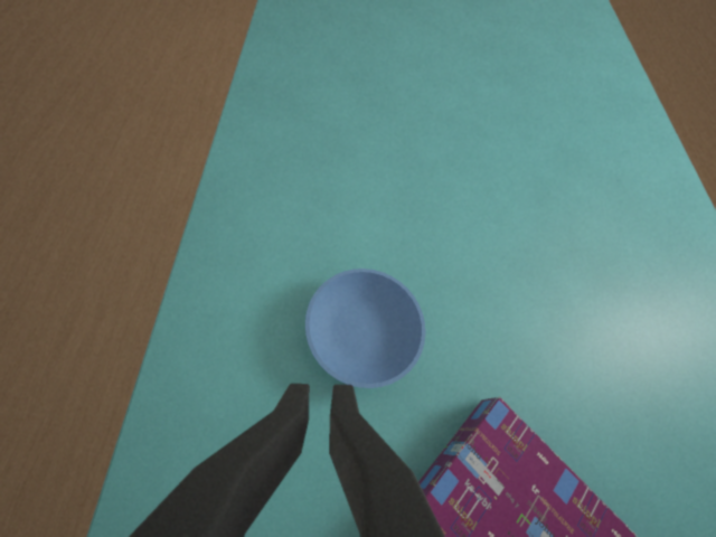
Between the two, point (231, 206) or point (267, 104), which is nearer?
point (231, 206)

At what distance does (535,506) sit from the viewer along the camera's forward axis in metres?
0.216

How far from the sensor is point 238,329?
0.850ft

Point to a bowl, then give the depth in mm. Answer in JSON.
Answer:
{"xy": [365, 328], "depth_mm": 272}

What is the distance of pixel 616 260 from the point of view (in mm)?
355

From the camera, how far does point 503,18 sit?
1.739 ft

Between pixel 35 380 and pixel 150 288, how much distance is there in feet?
1.312

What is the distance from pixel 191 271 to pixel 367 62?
1.102 ft

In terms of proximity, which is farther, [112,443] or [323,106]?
[112,443]

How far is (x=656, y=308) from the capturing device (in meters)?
0.336

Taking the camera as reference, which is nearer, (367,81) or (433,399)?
(433,399)

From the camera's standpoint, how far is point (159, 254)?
4.103 ft

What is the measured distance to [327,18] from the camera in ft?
1.478

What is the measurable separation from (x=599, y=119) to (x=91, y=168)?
166.7 centimetres

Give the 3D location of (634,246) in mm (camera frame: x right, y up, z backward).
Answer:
(300, 24, -367)

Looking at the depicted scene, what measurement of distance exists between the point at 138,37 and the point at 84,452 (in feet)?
6.168

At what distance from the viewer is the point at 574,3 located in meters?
0.594

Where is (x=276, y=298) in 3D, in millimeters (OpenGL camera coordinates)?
(-66, -24, -275)
